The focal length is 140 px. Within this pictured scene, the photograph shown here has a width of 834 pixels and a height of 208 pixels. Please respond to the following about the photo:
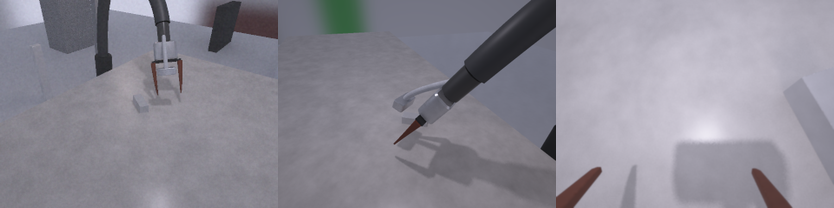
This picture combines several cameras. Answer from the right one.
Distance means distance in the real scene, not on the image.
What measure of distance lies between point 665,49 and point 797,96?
0.399 feet

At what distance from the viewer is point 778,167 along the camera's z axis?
3.99 inches

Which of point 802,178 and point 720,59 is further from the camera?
point 720,59

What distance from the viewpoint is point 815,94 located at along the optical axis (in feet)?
0.286

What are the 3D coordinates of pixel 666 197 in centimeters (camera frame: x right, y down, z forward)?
(-2.1, 6.9, 10.5)

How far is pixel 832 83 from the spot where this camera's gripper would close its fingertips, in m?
0.107

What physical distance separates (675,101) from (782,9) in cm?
13.9

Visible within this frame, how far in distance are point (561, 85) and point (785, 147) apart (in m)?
0.215

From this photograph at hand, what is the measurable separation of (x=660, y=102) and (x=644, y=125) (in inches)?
0.94

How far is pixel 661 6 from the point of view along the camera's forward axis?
6.29 inches

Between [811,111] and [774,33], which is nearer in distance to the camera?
[811,111]

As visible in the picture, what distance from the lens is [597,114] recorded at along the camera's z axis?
0.131 m

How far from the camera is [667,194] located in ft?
0.344

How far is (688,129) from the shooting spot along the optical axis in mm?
117

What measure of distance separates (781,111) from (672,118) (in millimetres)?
88

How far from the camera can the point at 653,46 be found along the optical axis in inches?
5.73

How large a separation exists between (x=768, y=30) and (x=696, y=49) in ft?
0.231

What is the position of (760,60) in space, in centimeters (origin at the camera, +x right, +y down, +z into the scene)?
(5.8, -3.9, 12.7)

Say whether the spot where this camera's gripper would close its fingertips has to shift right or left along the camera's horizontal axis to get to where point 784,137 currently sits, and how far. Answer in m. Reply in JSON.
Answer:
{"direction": "right", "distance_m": 0.077}

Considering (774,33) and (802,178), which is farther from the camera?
(774,33)

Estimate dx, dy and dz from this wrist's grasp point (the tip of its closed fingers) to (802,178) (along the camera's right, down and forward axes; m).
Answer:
(0.084, 0.017, 0.023)

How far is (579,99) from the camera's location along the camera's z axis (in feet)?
0.452

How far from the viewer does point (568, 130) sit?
0.130m

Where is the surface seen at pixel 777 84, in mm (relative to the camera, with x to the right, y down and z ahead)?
(69, -16, 119)

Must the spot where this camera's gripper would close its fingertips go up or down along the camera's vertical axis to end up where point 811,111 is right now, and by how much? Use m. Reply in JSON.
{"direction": "up", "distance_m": 0.030}
